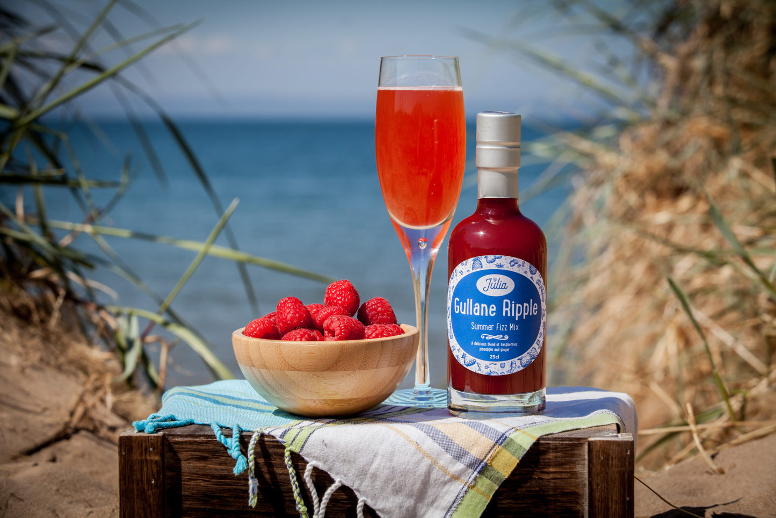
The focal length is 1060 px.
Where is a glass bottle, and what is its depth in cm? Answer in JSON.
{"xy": [496, 287], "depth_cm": 66.2}
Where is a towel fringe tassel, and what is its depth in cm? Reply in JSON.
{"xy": [253, 469], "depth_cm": 64.8}
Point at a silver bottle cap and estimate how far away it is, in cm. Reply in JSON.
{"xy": [497, 155], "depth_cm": 66.8}
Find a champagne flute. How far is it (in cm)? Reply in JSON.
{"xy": [421, 177], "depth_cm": 73.5}
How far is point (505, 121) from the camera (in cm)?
66.3
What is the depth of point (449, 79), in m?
0.743
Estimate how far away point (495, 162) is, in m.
0.669
